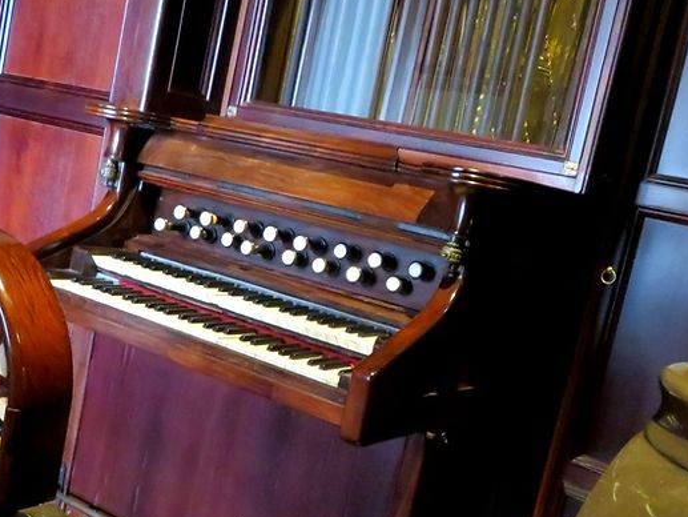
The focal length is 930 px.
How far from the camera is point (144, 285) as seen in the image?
2.10m

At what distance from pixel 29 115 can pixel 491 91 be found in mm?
1345

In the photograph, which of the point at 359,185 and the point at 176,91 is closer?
the point at 359,185

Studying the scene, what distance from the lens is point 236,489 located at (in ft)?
7.36

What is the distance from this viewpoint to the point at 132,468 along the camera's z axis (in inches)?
95.0

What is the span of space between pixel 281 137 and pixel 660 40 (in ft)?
2.89

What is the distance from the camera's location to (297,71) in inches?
101

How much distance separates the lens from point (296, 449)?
7.13 feet

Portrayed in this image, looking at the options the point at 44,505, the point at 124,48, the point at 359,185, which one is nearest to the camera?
the point at 44,505

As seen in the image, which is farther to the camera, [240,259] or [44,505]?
[240,259]

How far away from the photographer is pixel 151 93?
245 centimetres

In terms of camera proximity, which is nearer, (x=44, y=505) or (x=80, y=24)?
(x=44, y=505)

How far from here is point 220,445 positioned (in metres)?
2.28

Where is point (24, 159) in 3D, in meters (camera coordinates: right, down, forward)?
(-0.95, -0.29, 2.72)

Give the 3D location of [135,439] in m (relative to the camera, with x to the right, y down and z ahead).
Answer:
(-0.55, 0.48, 2.41)

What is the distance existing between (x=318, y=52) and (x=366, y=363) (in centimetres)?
117

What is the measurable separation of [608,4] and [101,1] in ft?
4.43

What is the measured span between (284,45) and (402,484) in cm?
126

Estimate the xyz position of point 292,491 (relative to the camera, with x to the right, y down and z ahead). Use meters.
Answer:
(-0.12, 0.55, 2.18)

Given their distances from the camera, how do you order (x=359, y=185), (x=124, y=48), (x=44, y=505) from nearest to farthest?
(x=44, y=505) < (x=359, y=185) < (x=124, y=48)

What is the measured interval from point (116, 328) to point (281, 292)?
0.38 meters

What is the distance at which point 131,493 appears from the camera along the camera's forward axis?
2.41m

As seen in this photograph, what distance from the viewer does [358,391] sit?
161 centimetres
